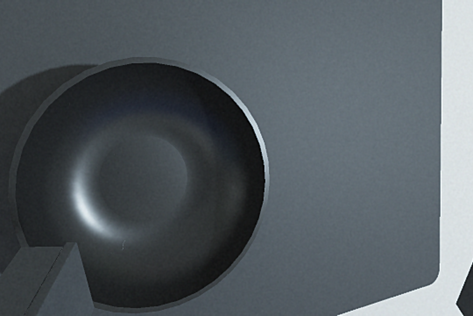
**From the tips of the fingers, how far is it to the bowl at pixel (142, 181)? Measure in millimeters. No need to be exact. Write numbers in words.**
one hundred sixty-nine millimetres

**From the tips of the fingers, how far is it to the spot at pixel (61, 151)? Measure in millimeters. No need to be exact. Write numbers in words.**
one hundred sixty-eight millimetres

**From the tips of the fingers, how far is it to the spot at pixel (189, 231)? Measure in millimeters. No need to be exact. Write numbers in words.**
one hundred seventy-one millimetres

